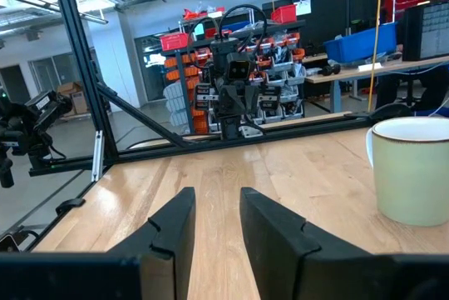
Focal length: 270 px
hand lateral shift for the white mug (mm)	right: 250
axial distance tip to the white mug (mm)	183
